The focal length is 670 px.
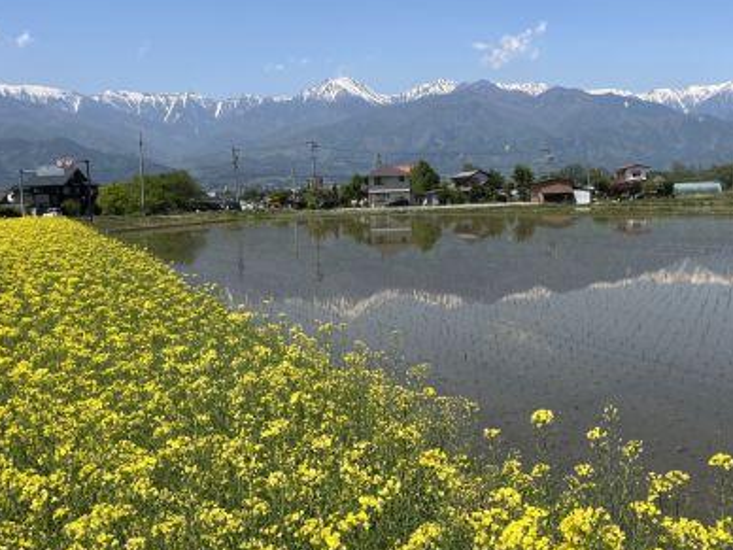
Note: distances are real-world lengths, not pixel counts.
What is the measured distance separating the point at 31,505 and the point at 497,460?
297 inches

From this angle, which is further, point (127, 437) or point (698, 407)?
point (698, 407)

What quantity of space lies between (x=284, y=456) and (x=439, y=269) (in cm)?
3062

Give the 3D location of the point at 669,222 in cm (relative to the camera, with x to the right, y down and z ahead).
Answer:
(3319, -576, 6991)

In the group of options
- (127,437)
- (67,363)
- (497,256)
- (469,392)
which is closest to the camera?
(127,437)

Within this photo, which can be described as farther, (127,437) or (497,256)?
(497,256)

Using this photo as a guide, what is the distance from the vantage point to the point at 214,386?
40.3 ft

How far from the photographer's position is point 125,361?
14.4m

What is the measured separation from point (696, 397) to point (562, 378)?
11.1 feet

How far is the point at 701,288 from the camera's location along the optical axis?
29153 mm

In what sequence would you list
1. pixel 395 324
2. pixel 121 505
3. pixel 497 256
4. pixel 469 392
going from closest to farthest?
pixel 121 505 → pixel 469 392 → pixel 395 324 → pixel 497 256

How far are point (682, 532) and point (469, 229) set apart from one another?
64481 millimetres

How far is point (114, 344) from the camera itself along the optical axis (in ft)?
54.3

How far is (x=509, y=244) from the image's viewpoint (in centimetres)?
5265

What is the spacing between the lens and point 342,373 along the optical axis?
14.6m

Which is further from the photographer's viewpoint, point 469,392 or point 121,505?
point 469,392

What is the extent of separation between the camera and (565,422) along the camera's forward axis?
14.4 m

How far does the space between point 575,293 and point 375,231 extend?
45144 mm

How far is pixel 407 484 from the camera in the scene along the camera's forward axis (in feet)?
29.3

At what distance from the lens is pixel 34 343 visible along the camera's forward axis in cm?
1670

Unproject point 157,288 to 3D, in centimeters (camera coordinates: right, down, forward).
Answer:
(-734, 47, 2491)

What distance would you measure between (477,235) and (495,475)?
53924 millimetres

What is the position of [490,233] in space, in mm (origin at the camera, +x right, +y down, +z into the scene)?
(12199, -4047, 64541)
